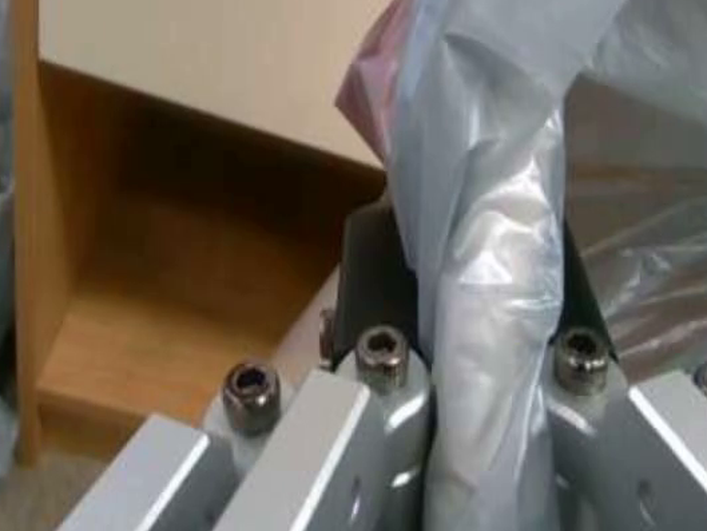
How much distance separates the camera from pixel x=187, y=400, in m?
Close to 0.514 metres.
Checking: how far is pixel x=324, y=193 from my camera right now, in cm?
Roughly 71.7 centimetres from the viewpoint.
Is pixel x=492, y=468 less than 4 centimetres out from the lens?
No.
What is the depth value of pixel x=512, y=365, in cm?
Somewhere near 9.9 centimetres.
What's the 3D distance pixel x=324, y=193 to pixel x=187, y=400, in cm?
Somewhere around 26.2 centimetres.
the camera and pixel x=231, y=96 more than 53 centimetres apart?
No.
